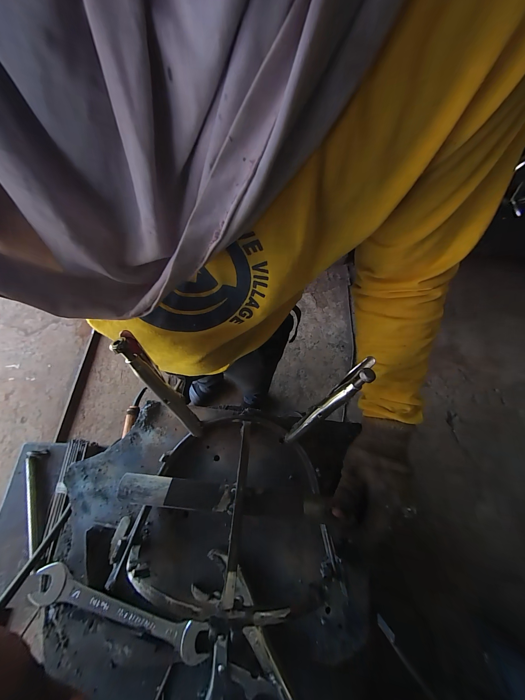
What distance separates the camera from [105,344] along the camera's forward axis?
50.61 inches

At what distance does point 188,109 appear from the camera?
0.121 meters

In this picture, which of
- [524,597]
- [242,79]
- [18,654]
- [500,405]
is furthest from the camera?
[500,405]

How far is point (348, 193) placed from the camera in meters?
0.173

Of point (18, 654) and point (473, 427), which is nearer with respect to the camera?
point (18, 654)

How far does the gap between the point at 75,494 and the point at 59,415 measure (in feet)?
3.694

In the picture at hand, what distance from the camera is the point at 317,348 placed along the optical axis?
4.428 ft

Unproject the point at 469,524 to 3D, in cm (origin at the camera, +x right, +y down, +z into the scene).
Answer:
(86.2, 72.8, 105.0)

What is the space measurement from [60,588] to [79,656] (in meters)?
0.082

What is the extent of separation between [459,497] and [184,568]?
50.01 inches

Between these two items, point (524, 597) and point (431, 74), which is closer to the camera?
point (431, 74)

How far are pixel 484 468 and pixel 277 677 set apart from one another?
127.9 centimetres

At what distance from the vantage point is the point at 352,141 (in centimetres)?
14.4

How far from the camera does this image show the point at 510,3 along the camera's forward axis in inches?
4.33

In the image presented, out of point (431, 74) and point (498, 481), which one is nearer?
point (431, 74)

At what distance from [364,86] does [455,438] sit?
1.476 meters

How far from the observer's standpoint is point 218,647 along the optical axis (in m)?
0.290

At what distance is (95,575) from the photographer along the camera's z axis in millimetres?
301

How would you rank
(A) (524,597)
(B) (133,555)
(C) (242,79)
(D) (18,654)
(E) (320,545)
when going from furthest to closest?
1. (A) (524,597)
2. (E) (320,545)
3. (B) (133,555)
4. (D) (18,654)
5. (C) (242,79)

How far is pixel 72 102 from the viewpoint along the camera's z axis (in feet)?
0.392

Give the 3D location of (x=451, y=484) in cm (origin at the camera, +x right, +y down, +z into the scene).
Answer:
(84.8, 60.3, 113.1)

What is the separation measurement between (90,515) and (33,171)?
1.262 feet

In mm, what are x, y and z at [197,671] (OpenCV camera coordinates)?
(-78, 386, 302)
